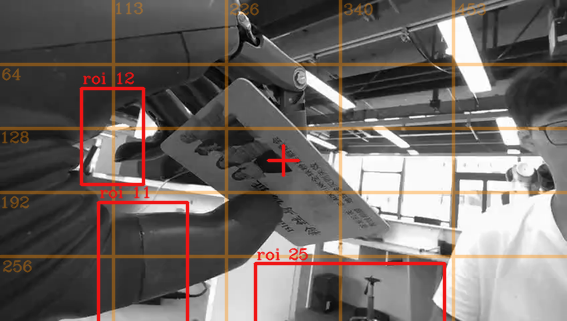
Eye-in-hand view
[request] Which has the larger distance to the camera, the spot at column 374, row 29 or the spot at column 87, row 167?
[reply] Probably the spot at column 374, row 29.
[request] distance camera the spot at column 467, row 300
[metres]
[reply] Estimated at 0.59 metres.
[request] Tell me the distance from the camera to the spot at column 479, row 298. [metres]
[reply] Estimated at 0.58 metres.
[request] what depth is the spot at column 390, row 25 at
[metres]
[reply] 2.07 metres.
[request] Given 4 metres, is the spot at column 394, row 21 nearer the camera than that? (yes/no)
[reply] Yes
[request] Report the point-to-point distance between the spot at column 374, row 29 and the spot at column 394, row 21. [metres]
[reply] The distance is about 0.15 metres.
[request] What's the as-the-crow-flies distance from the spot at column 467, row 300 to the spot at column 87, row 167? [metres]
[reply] My estimate is 1.23 metres.
